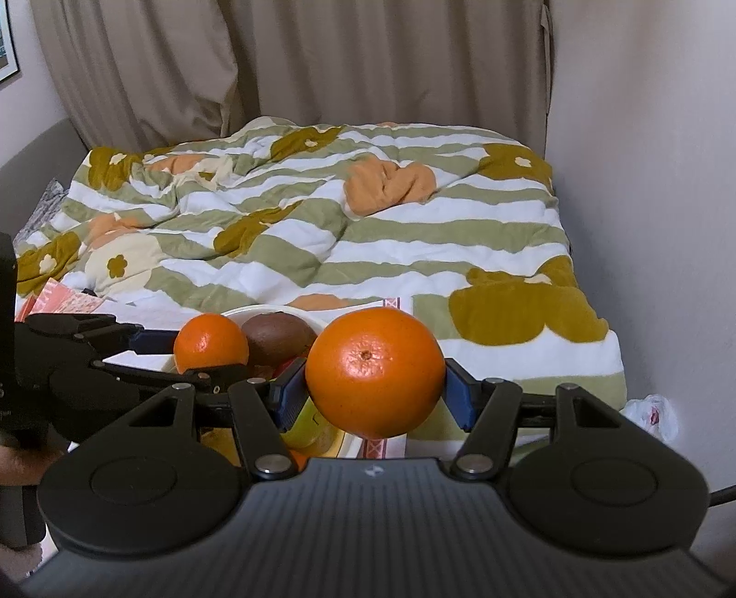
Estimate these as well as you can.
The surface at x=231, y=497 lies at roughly 45 mm from the camera.
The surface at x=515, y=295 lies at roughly 442 mm from the camera.
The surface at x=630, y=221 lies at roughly 577 mm from the camera.
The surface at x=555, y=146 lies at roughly 950 mm from the camera.
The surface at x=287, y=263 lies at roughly 630 mm from the camera.
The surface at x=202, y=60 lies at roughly 951 mm from the camera.
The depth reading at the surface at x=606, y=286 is 706 mm.
